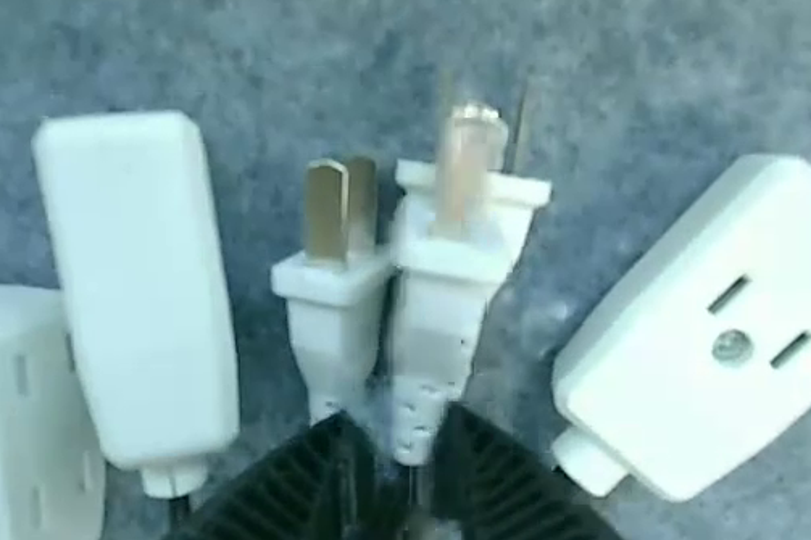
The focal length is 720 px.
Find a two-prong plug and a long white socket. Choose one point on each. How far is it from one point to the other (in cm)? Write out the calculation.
Two-prong plug: at (336, 287), depth ≈ 10.6 cm
Long white socket: at (136, 290), depth ≈ 10.1 cm
Offset across the image ≈ 2.7 cm
Depth offset = 10.6 - 10.1 = 0.5 cm
Total distance = √(offset across the image² + depth offset²) = √(2.7² + 0.5²) = 2.7 cm
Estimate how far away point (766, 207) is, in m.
0.10
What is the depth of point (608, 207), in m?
0.12
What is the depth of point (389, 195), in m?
0.12
